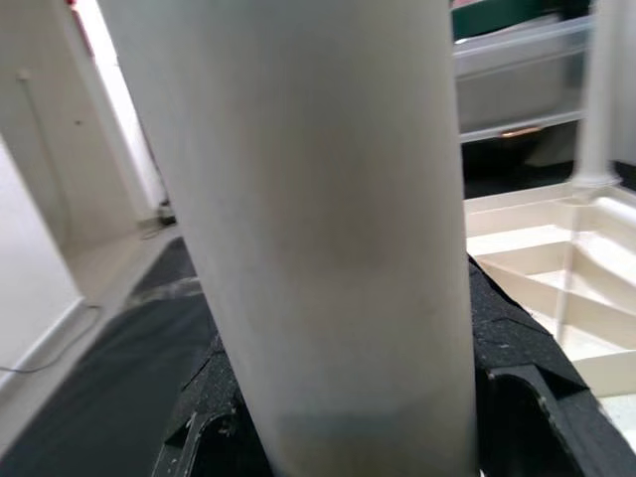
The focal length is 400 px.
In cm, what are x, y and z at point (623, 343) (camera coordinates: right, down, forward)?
(23.7, 8.5, 30.7)

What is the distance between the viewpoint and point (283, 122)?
0.146ft

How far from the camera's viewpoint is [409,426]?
0.055 m

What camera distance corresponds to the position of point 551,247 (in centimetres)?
42.0

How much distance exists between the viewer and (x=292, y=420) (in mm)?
55

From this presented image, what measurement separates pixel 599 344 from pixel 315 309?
1.146ft

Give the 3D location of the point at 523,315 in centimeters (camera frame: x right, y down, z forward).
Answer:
(3.4, 1.4, 6.7)

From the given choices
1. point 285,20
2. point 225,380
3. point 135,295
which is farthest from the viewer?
point 135,295

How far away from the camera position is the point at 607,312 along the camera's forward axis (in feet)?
1.073

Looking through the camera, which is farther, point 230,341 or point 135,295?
point 135,295

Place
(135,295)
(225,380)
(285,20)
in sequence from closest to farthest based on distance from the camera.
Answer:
(285,20), (225,380), (135,295)

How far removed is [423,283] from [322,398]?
0.067ft

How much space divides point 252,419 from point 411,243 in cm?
3.6

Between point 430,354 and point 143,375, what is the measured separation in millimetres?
313

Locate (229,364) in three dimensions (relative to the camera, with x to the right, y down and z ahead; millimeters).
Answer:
(-15, 22, 67)

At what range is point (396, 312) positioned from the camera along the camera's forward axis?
0.169 feet

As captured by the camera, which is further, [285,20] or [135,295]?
[135,295]

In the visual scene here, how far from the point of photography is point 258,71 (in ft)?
0.139

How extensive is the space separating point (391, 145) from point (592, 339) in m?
0.354

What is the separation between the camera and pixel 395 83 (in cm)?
4.6

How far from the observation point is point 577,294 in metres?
0.348

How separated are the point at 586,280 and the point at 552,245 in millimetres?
60
